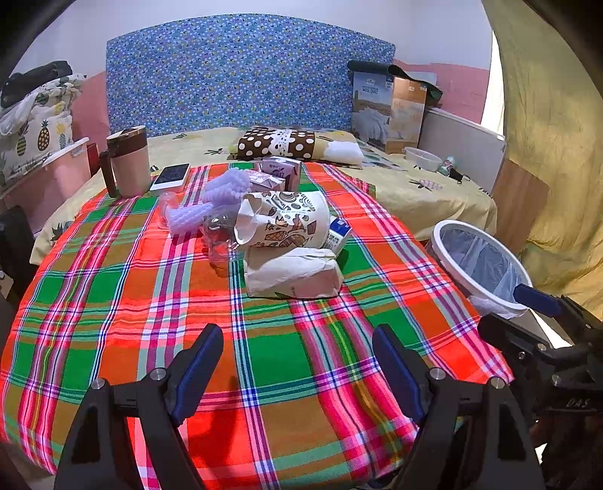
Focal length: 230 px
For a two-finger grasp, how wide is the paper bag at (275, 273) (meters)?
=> 0.044 m
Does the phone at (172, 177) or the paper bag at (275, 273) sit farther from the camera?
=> the phone
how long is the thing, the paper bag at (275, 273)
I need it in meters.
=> 0.088 m
